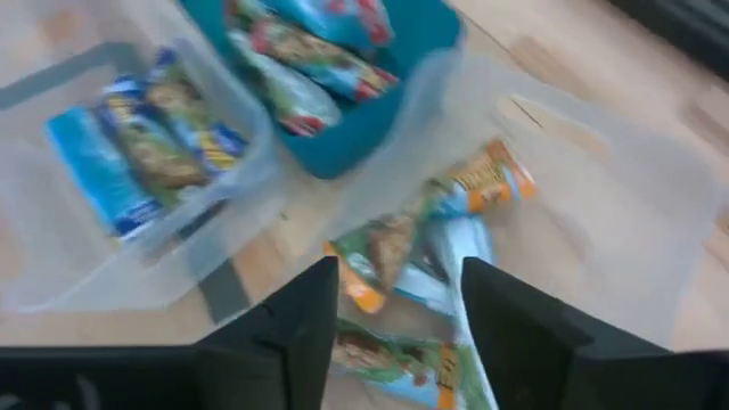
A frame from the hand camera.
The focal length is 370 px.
Lateral shift needed to align the end effector with the orange-green granola bars located at [478, 181]?
A) 53 mm left
B) 53 mm right
Answer: B)
Give me the depth of the orange-green granola bars located at [478, 181].
A) 321 mm
B) 209 mm
Answer: B)
